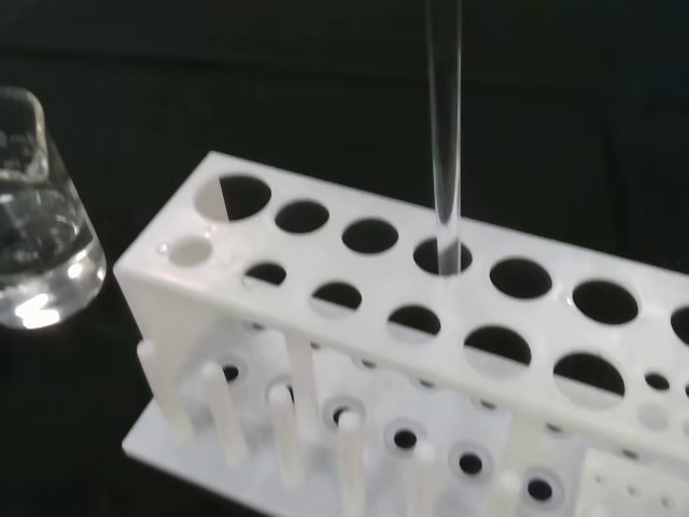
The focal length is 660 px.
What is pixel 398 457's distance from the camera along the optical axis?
0.276 m

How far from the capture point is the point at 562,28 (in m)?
0.500

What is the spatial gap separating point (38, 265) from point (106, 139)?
0.472ft

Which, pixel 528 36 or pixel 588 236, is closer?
pixel 588 236

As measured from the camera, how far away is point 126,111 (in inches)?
17.75

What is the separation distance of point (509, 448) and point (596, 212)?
20.1cm

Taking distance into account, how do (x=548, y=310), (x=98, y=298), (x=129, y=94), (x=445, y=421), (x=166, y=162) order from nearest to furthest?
(x=548, y=310)
(x=445, y=421)
(x=98, y=298)
(x=166, y=162)
(x=129, y=94)

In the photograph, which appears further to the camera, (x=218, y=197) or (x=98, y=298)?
(x=98, y=298)

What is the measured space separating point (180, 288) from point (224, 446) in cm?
7.3

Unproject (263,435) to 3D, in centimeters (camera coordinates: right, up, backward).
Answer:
(-3.6, -7.6, -28.4)

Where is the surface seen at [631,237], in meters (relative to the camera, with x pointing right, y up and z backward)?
(0.154, 0.012, -0.360)

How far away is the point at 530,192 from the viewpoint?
0.386 m

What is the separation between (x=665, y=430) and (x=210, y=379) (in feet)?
0.476

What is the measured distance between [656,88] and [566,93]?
0.198ft

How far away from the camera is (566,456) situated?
0.895 ft

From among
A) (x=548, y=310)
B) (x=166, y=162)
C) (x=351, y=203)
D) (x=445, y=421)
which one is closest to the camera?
(x=548, y=310)

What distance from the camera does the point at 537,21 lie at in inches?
20.05

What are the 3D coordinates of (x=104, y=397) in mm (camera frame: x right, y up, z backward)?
(-112, -64, -305)

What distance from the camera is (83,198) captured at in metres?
0.395

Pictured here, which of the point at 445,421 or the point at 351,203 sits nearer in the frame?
the point at 351,203

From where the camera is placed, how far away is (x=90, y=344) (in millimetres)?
325

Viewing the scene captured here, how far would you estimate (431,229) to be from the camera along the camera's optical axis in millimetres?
246

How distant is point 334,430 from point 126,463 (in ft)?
0.294
